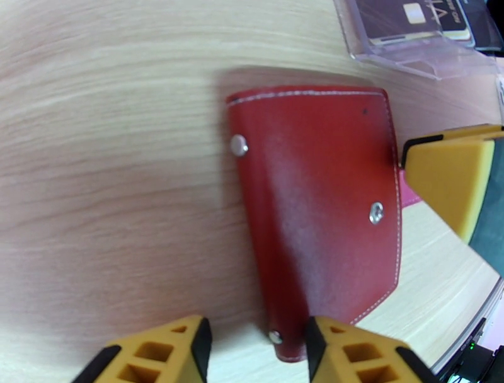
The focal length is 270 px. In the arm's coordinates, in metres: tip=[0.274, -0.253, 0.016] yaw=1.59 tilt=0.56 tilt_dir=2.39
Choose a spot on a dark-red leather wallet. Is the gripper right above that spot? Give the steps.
Dark-red leather wallet: pixel (315, 149)
Where the gripper would land: (249, 314)
Offset right in the image ≈ 0.017 m
Offset up in the image ≈ 0.064 m
Image right, in the arm's axes = (cos(yaw), sin(yaw)) = (cos(1.59), sin(1.59)) = (-0.019, 1.000)
Image up, in the arm's axes = (-sin(yaw), cos(yaw)) = (-1.000, -0.019)
Move = offset right * image right + offset up * image up = 0.017 * (-0.019, 1.000) + 0.064 * (-1.000, -0.019) = (-0.064, 0.016) m
New position = tip + move = (0.274, -0.253) + (-0.064, 0.016) = (0.210, -0.237) m
Length of the move = sqrt((-0.064)^2 + 0.016^2) = 0.066 m
Lined up (within 0.02 m)? 0.066 >= 0.02, so no
